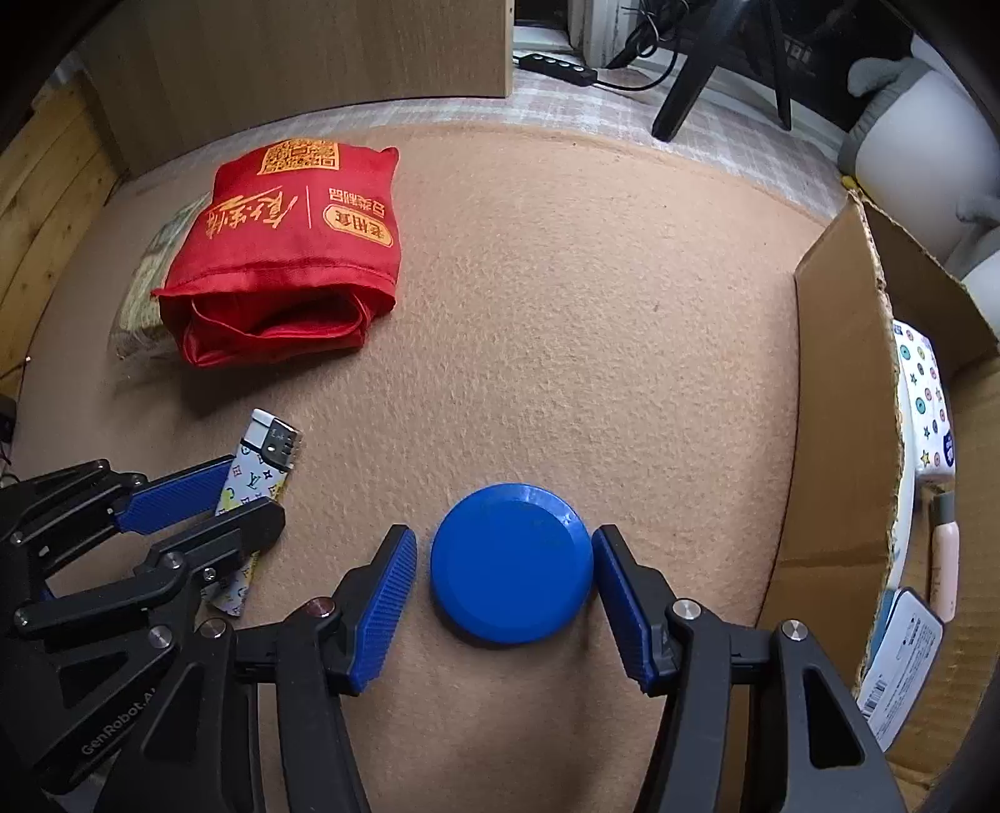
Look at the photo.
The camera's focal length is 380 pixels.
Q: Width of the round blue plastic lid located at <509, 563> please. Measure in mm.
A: 51 mm.
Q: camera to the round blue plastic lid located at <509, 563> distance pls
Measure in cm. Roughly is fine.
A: 11 cm.
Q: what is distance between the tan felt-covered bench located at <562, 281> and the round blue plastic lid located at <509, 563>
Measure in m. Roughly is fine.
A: 0.11 m.
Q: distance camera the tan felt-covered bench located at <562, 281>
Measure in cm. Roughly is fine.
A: 15 cm.
